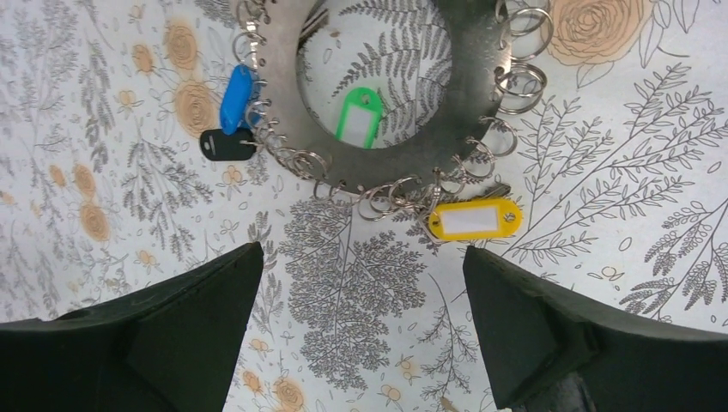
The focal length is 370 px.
**Question:** If this picture were rotated 180 degrees, would the blue tag @ 239,93 end up to the right or left of the green tag @ 362,111?
**Answer:** right

**Question:** If this photo were rotated a quarter turn counterclockwise, would the blue tag @ 239,93 end up above or below the green tag @ 362,111?
**Answer:** below

